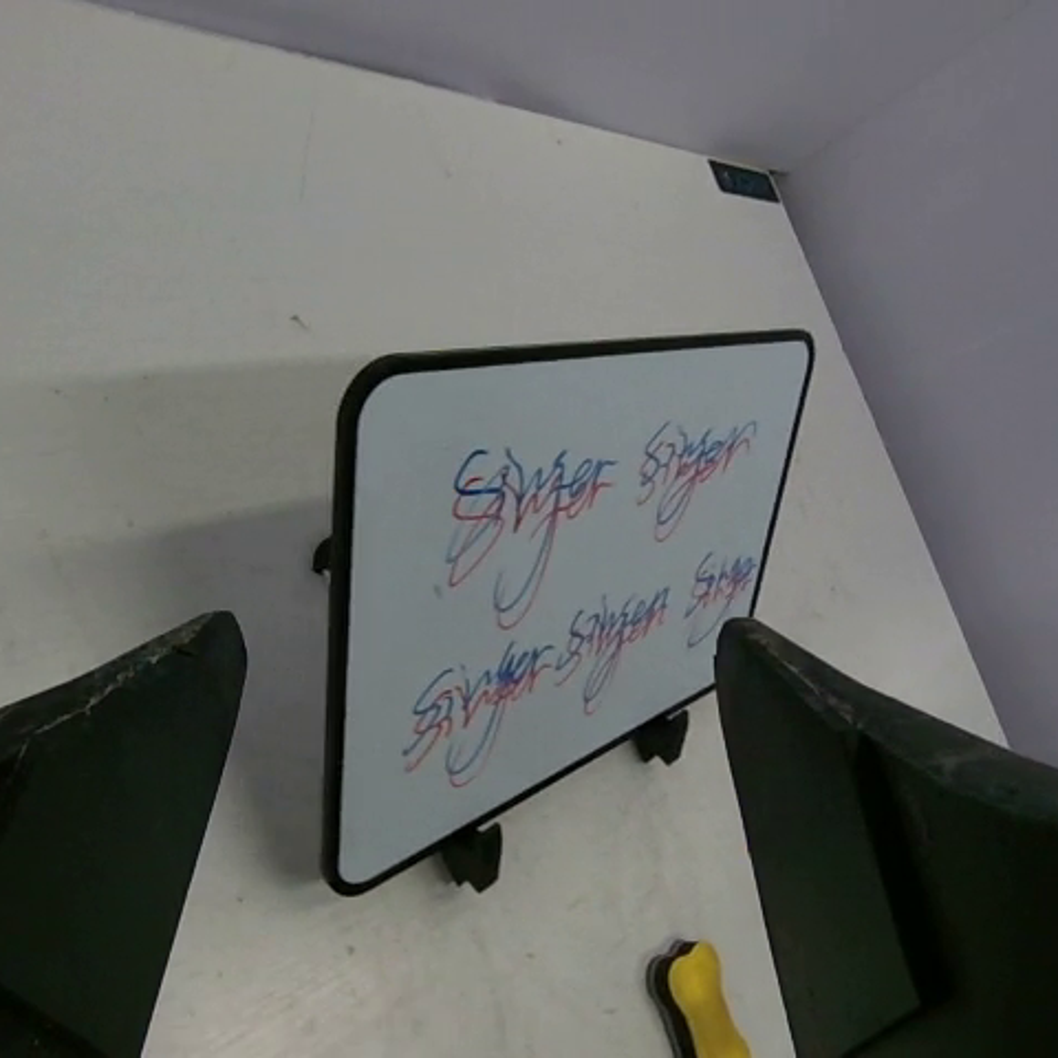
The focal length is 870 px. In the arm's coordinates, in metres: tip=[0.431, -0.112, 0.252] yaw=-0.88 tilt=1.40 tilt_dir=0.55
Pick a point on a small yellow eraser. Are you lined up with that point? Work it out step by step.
Small yellow eraser: at (686, 975)
Spot straight below the gripper: (100, 805)
Error right in the picture ≈ 0.292 m
Error up in the picture ≈ -0.055 m
Picture right, in the arm's axes = (cos(yaw), sin(yaw)) = (cos(-0.88), sin(-0.88)) = (0.637, -0.771)
Picture up, in the arm's axes = (-sin(yaw), cos(yaw)) = (0.771, 0.637)
Move = error right × picture right + error up × picture up = 0.292 × (0.637, -0.771) + (-0.055) × (0.771, 0.637) = (0.144, -0.260) m
New position = tip + move = (0.431, -0.112) + (0.144, -0.260) = (0.575, -0.372) m
Length of the move = √(0.144² + (-0.260)²) = 0.297 m
Lined up (within 0.02 m)? 0.297 ≥ 0.02, so no
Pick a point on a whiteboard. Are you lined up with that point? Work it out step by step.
Whiteboard: at (554, 516)
Spot straight below the gripper: (100, 805)
Error right in the picture ≈ 0.122 m
Error up in the picture ≈ 0.111 m
Picture right, in the arm's axes = (cos(yaw), sin(yaw)) = (cos(-0.88), sin(-0.88)) = (0.637, -0.771)
Picture up, in the arm's axes = (-sin(yaw), cos(yaw)) = (0.771, 0.637)
Move = error right × picture right + error up × picture up = 0.122 × (0.637, -0.771) + 0.111 × (0.771, 0.637) = (0.163, -0.023) m
New position = tip + move = (0.431, -0.112) + (0.163, -0.023) = (0.594, -0.135) m
Length of the move = √(0.163² + (-0.023)²) = 0.165 m
Lined up (within 0.02 m)? 0.165 ≥ 0.02, so no
